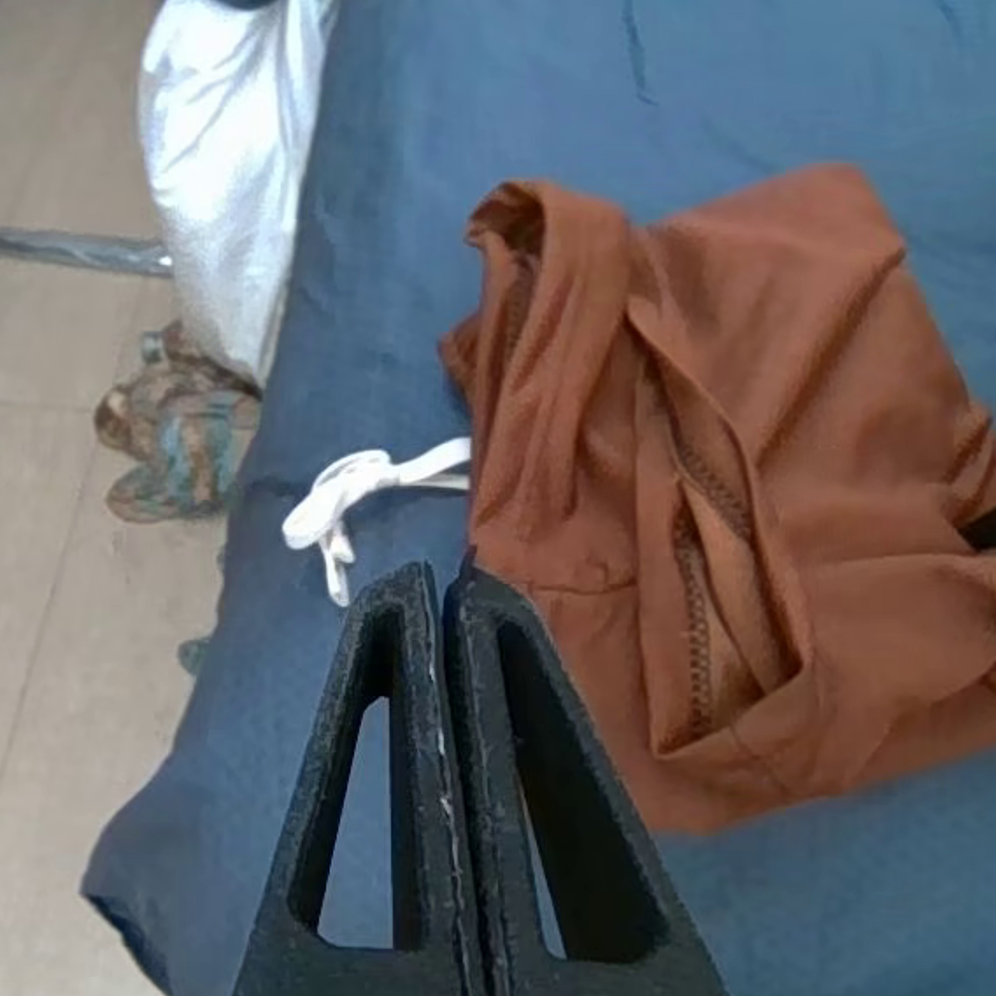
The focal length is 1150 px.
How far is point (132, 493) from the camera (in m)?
1.25
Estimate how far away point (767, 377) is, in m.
0.43
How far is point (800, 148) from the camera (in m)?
0.63
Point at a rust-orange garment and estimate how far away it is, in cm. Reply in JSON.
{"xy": [758, 488], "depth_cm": 37.9}
